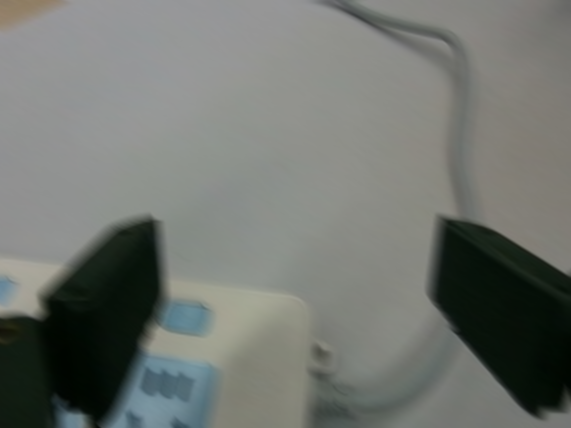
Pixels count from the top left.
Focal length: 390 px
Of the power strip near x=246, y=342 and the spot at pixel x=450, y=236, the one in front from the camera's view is the spot at pixel x=450, y=236.
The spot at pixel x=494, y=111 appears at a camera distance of 27 cm.
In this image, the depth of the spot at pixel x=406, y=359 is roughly 17 cm.
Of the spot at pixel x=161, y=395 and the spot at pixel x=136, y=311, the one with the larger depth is the spot at pixel x=161, y=395.
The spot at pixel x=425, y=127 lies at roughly 25 cm from the camera.
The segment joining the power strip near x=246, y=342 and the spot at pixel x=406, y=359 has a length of 8 cm.
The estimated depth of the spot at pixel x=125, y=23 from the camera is 31 cm.
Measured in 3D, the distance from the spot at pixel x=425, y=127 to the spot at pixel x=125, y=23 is 25 cm.
